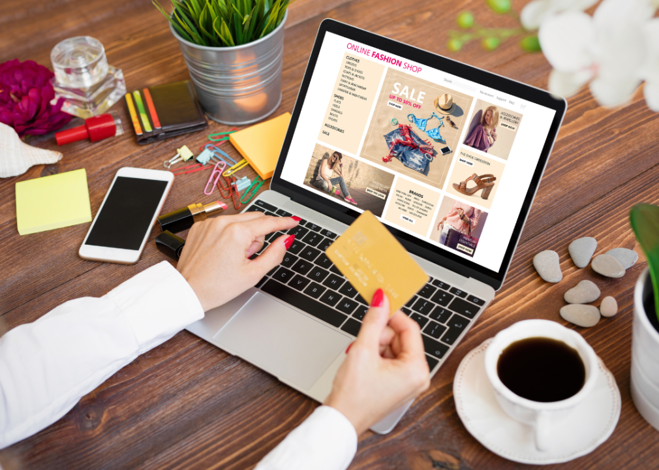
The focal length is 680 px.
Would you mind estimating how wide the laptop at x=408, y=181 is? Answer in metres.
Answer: 0.282m
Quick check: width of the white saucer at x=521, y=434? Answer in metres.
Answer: 0.147m
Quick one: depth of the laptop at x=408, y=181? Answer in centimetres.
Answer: 75.8cm
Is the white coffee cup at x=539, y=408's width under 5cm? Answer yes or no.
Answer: No
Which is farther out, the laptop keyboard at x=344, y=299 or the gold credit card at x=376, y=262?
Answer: The laptop keyboard
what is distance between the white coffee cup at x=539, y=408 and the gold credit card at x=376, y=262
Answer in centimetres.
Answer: 18.8cm
